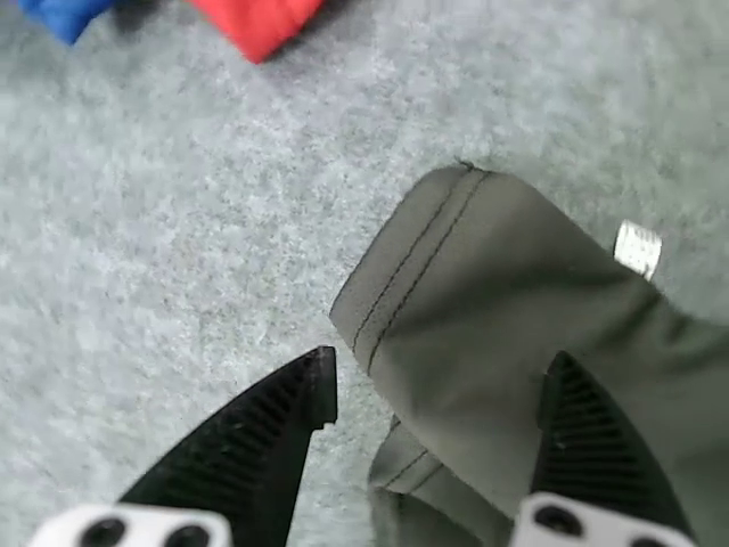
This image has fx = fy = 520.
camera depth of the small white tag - 0.16 metres
